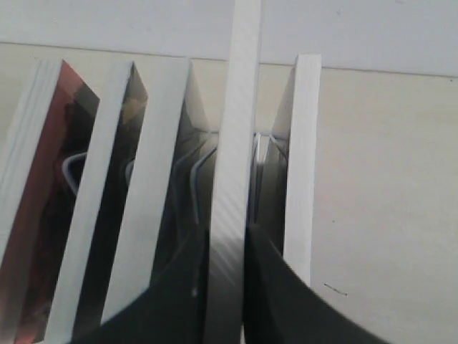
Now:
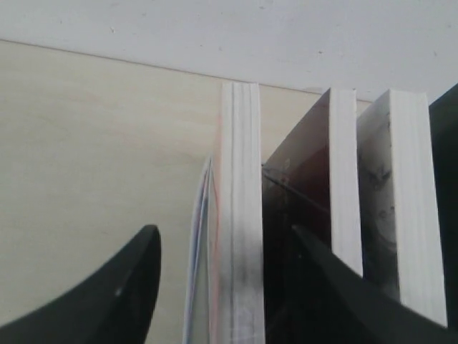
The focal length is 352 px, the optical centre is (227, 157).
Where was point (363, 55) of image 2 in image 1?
[273, 21]
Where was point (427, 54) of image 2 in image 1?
[331, 13]
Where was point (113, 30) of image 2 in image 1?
[56, 22]
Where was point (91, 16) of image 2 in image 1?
[34, 11]
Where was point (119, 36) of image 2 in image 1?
[64, 27]
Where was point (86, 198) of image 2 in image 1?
hidden
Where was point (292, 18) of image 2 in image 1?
out of view
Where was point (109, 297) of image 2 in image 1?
on the gripper
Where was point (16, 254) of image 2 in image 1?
out of view
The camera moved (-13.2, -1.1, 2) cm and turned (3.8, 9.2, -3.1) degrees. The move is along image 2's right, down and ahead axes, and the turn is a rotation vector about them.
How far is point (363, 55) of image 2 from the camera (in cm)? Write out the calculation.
Same point in image 1: (273, 21)
Lens distortion: small
With the camera's turn undone = (273, 21) rotated by (-3.8, -9.2, 3.1) degrees = (222, 49)
Shift in x = 222 - 363 = -141 px
Pixels from centre = 222 - 227 = -5 px
Depth = (focal length · move right - pixels from centre · move ahead) / shift = (352 · (-13.2) - (-5) · 2) / (-141) = (-4646.4 - (-10)) / (-141) = -4636.4 / (-141) = 32.9 cm
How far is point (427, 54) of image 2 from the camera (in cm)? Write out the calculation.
Same point in image 1: (331, 13)
Lens distortion: small
With the camera's turn undone = (331, 13) rotated by (-3.8, -9.2, 3.1) degrees = (277, 48)
Shift in x = 277 - 427 = -150 px
Pixels from centre = 277 - 227 = 50 px
Depth = (focal length · move right - pixels from centre · move ahead) / shift = (352 · (-13.2) - 50 · 2) / (-150) = (-4646.4 - 100) / (-150) = -4746.4 / (-150) = 31.6 cm
